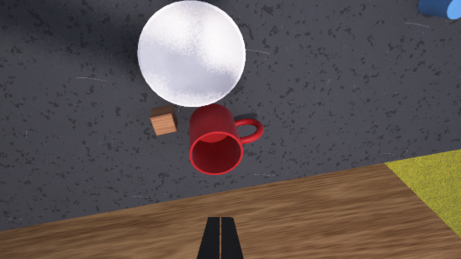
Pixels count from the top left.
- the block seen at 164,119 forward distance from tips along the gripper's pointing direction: 240 millimeters
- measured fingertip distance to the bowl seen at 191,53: 264 millimeters
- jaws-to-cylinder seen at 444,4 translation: right: 269 millimeters, up: 133 millimeters, forward: 235 millimeters
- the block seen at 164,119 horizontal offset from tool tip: left: 81 millimeters
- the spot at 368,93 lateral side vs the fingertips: right
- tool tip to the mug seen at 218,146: 283 millimeters
